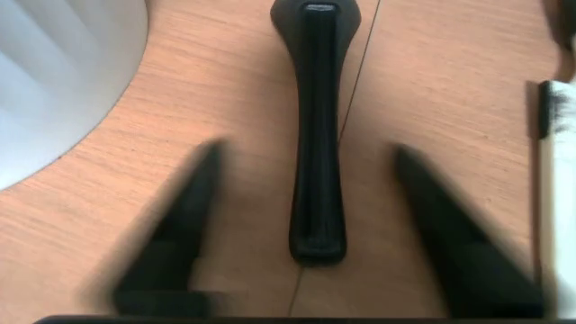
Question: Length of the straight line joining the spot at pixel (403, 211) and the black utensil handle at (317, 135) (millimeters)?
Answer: Estimated: 51 millimeters.

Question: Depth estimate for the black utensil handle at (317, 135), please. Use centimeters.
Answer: It's about 13.0 centimeters away.

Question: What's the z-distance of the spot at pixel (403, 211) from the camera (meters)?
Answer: The spot at pixel (403, 211) sits about 0.129 meters away.

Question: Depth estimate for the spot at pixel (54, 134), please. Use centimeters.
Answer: It's roughly 13.2 centimeters from the lens.

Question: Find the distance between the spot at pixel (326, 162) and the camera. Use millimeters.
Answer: Close to 126 millimeters.

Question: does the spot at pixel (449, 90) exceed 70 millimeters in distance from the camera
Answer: yep

